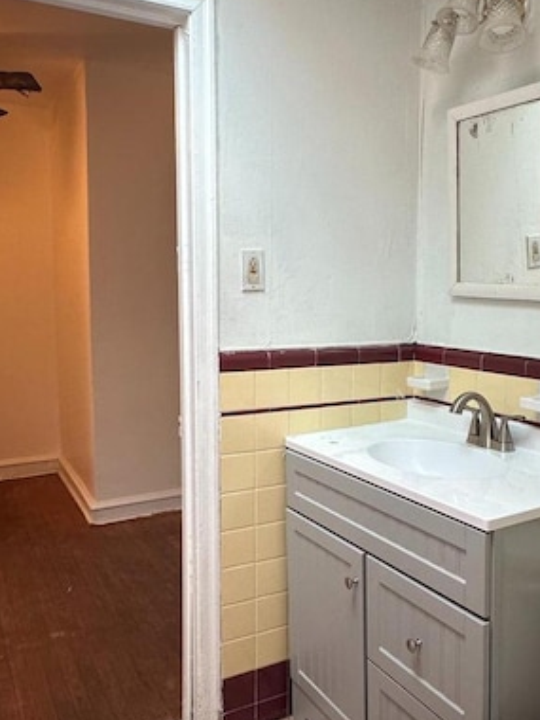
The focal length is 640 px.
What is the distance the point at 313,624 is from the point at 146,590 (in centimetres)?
119

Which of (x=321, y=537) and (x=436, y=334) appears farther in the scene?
(x=436, y=334)

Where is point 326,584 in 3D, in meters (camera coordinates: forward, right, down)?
(1.68, 0.15, 0.59)

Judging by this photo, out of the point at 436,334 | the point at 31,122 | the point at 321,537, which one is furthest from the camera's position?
the point at 31,122

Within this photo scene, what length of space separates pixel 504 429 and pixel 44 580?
210 centimetres

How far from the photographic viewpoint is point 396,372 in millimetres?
2056

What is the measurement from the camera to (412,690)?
55.1 inches

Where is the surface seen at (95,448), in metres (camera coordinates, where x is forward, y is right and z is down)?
(3.48, -0.94, 0.48)

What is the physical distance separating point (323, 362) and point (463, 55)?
971mm

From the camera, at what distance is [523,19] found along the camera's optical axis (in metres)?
1.60

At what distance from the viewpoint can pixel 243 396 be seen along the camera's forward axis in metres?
1.80

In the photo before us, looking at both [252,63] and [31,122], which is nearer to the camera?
[252,63]

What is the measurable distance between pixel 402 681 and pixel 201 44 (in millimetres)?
1622

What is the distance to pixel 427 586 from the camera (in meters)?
1.33

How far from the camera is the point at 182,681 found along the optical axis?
6.57 feet

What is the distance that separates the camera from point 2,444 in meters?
4.25

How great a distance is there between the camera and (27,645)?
7.56ft

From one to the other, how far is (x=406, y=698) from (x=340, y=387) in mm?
863

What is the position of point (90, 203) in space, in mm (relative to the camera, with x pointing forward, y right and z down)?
(3338, -930, -814)

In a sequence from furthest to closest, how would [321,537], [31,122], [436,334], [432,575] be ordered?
[31,122], [436,334], [321,537], [432,575]

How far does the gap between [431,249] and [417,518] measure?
967 millimetres

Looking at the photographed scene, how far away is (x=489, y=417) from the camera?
171 cm
